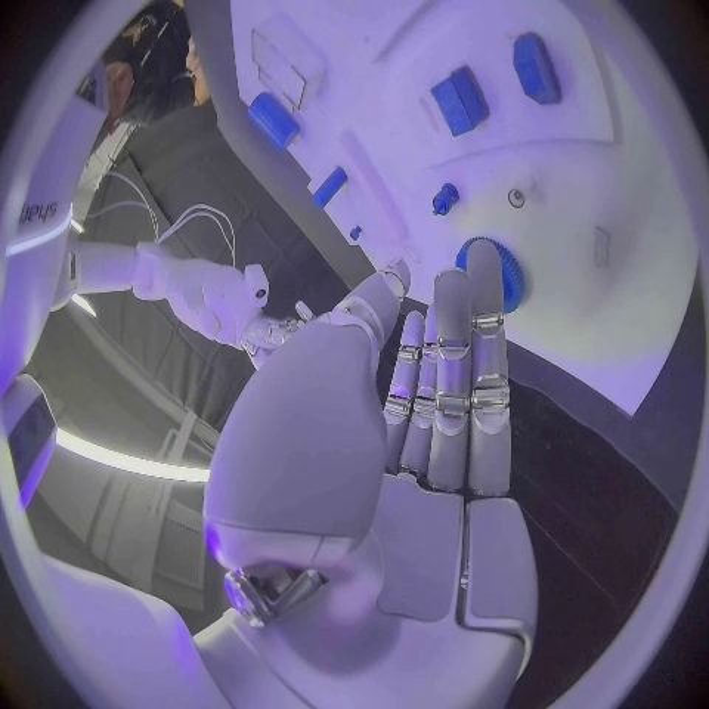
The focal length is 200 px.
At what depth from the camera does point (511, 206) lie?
0.086 metres

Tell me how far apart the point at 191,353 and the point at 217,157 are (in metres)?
0.996

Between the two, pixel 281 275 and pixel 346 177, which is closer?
pixel 346 177

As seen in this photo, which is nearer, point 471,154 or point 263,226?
point 471,154

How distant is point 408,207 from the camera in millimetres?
163

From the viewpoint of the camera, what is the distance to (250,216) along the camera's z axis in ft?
3.398

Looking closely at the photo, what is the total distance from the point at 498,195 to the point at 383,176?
105mm

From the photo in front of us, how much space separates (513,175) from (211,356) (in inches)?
53.60

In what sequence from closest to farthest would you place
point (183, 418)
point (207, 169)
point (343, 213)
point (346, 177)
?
point (346, 177), point (343, 213), point (207, 169), point (183, 418)

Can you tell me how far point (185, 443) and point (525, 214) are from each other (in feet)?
8.145

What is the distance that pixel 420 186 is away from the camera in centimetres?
13.5

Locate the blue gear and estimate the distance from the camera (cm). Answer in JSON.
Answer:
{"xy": [511, 287], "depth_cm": 11.6}

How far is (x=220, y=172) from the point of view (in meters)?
0.862

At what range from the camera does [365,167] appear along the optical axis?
161 mm

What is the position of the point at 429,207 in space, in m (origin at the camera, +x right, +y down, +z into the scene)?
(0.059, -0.099, 0.144)

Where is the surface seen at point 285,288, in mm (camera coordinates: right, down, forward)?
(-387, -292, 1027)

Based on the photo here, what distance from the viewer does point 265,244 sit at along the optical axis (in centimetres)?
104.5

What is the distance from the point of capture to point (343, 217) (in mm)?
265
